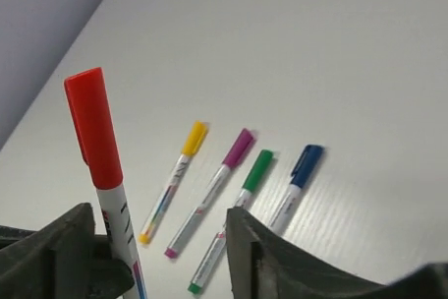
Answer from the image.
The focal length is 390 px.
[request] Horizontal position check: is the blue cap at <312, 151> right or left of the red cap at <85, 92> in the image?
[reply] right
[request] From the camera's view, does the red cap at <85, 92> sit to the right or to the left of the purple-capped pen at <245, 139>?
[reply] left
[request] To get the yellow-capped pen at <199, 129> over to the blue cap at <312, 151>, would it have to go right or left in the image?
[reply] right
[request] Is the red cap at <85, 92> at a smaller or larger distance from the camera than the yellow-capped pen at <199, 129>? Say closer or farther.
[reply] closer
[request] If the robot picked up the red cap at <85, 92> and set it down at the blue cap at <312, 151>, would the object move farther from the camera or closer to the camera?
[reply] farther
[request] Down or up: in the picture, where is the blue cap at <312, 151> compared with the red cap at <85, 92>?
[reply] down
